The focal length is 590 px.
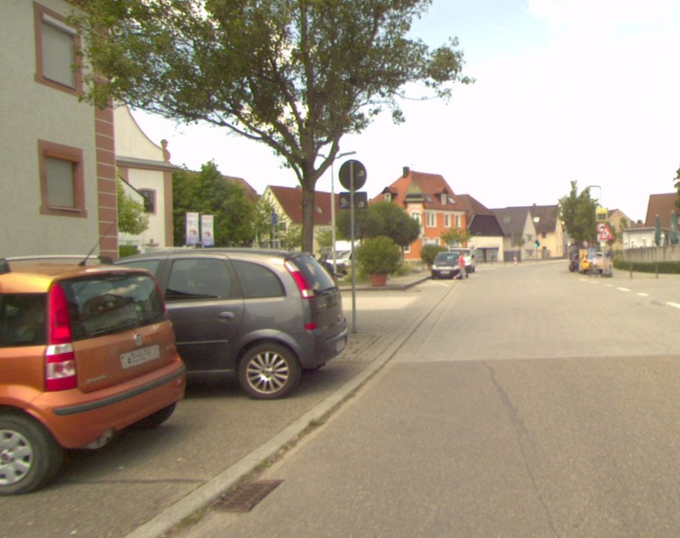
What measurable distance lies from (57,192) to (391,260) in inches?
502

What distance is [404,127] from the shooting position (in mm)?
12527

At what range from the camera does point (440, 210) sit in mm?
79391

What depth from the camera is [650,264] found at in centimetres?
3251

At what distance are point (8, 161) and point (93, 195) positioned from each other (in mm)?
2146

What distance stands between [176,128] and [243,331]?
4014 millimetres

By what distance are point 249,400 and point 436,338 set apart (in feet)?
18.8

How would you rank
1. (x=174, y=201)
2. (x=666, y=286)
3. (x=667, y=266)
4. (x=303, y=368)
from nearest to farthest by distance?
(x=303, y=368)
(x=666, y=286)
(x=667, y=266)
(x=174, y=201)

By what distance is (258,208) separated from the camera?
86.4 metres

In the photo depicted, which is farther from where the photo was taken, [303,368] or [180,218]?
[180,218]

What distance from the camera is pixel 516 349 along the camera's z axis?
9.72 m

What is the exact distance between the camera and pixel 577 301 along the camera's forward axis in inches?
666

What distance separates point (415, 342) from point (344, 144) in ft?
12.7

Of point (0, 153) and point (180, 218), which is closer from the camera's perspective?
point (0, 153)

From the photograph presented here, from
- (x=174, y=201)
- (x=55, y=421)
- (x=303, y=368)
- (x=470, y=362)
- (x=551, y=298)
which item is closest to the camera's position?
(x=55, y=421)

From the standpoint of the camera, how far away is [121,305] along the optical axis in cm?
556

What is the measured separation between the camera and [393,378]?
8.22 meters

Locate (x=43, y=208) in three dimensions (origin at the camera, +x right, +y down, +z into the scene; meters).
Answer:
(-5.37, -1.19, 13.85)

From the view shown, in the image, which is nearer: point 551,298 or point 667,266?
point 551,298

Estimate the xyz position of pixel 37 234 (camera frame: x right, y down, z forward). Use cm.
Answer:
(-540, -68, 1369)

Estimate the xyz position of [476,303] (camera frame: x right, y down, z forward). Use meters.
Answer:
(4.34, 1.11, 18.17)

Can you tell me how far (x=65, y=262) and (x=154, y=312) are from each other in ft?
30.3

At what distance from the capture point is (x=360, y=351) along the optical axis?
33.9 ft
